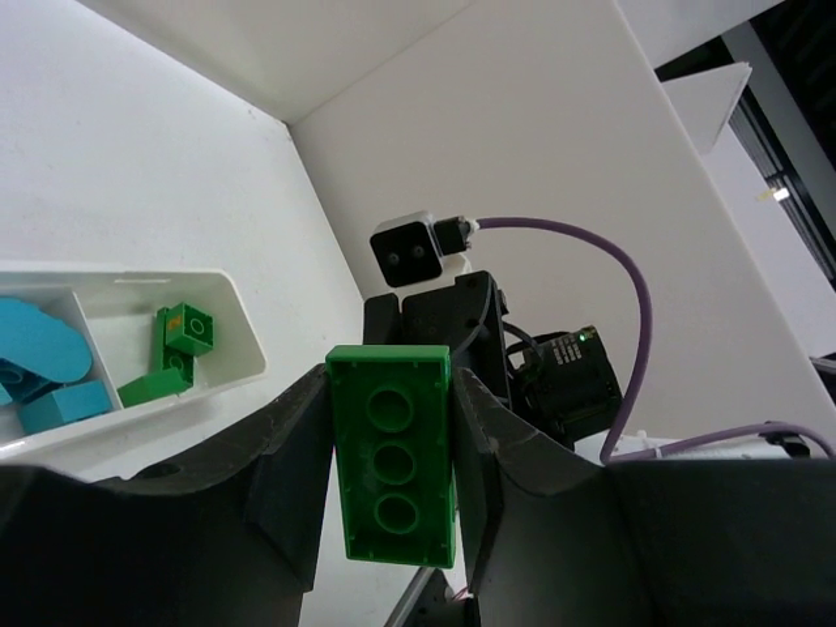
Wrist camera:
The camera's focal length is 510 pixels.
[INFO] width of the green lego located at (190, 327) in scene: 3.7 cm
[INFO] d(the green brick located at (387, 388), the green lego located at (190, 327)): 31.7 cm
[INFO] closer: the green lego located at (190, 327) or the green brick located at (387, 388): the green brick
